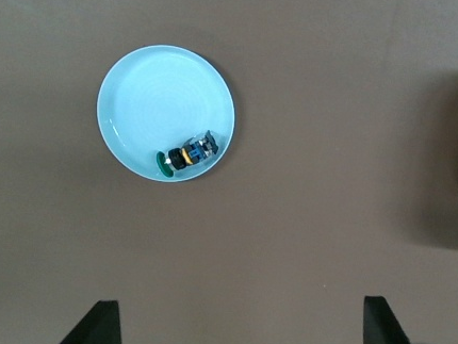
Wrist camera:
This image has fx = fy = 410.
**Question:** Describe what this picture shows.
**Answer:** A gripper's dark fingertips are at the bottom edge, above a plain surface with a light blue plate holding a small object with black, green, blue and yellow parts.

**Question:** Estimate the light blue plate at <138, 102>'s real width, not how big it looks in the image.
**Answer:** Probably around 188 millimeters.

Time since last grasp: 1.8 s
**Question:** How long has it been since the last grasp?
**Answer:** 1.8 s

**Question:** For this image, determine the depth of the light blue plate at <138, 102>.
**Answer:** 568 millimeters or so.

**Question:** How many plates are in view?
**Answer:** There is one plate.

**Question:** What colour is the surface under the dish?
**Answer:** The surface is a greyish brown.

